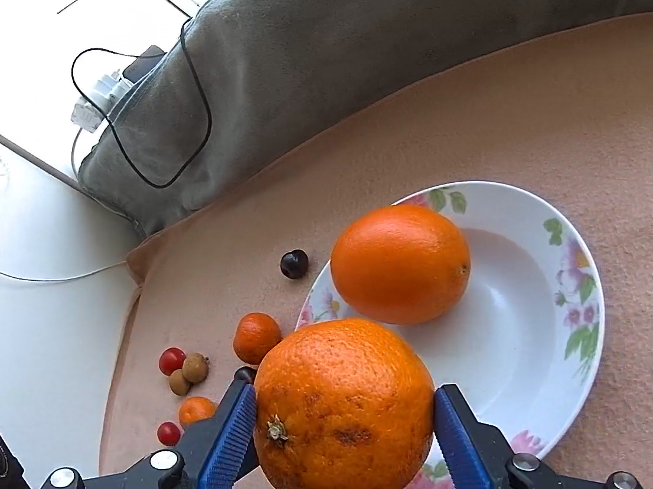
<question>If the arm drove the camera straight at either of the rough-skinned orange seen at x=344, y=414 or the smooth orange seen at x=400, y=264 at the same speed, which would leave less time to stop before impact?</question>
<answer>the rough-skinned orange</answer>
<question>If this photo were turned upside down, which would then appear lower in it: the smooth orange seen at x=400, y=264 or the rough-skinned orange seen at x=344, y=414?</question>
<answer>the smooth orange</answer>
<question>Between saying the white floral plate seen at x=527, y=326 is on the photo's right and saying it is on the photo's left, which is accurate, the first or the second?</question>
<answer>the first</answer>
